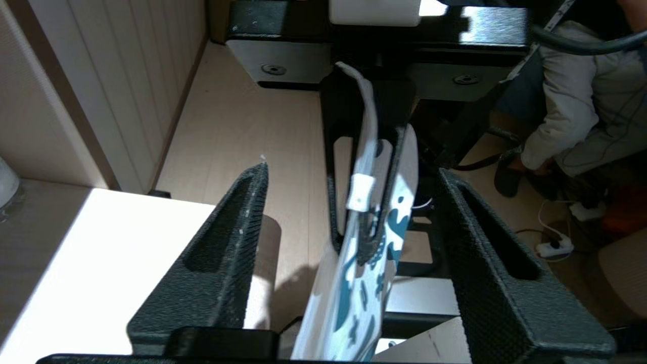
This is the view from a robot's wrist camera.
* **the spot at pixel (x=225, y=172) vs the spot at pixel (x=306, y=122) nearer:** the spot at pixel (x=225, y=172)
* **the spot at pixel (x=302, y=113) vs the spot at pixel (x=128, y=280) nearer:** the spot at pixel (x=128, y=280)
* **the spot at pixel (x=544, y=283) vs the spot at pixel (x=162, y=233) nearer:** the spot at pixel (x=544, y=283)
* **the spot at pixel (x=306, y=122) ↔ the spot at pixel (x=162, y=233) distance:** 123 centimeters
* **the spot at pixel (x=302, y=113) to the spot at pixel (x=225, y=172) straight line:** 49 centimeters
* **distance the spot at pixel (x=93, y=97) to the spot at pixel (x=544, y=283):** 87 centimeters
